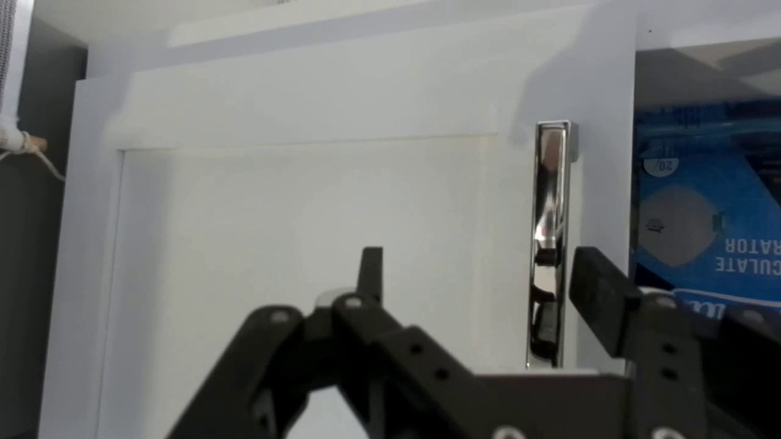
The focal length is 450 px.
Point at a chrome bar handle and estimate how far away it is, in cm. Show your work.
Location: (550, 202)
Edges: (544, 361), (554, 121)
Size in pixels = √((554 - 544)² + (361 - 121)²) = 240 px
Actual size ≈ 9.6 cm
Distance from the camera = focal length × actual size / size in pixels = 450 × 9.6 / 240 = 18.0 cm
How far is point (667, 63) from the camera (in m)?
0.22
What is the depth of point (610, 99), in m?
0.20
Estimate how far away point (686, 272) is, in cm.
31.3
